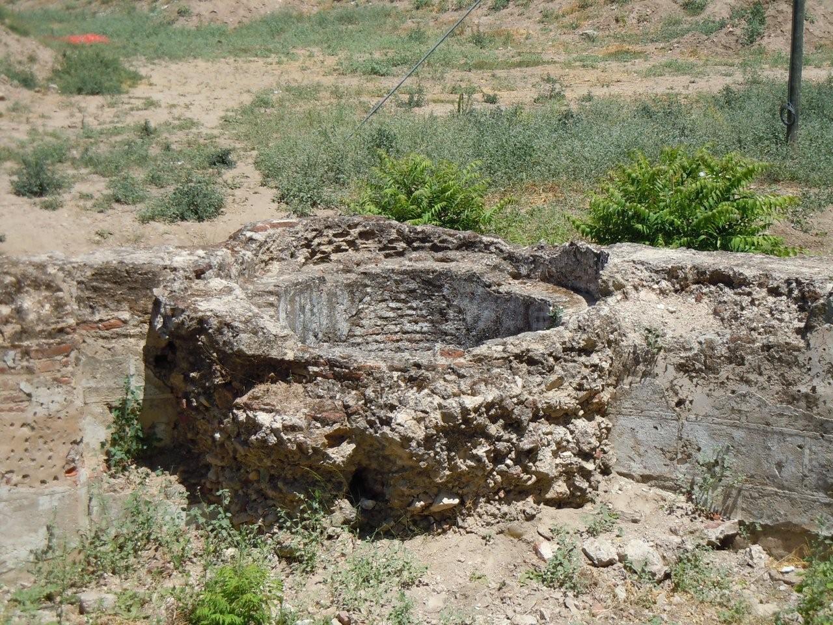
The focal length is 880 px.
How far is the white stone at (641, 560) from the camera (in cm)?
454.7
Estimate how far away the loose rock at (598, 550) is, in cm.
454.7
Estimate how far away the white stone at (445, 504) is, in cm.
460.5
